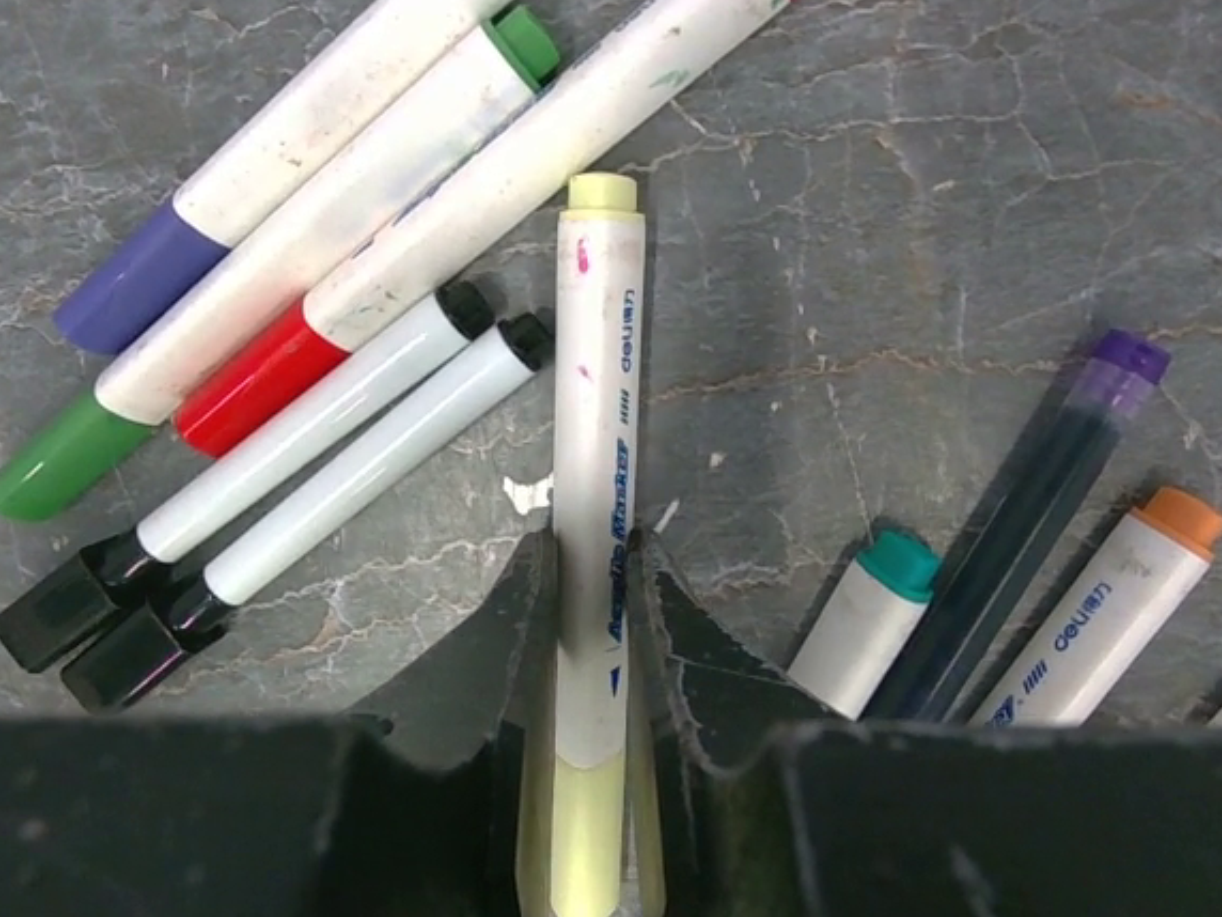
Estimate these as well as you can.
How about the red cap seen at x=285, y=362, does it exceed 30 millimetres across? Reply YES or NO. NO.
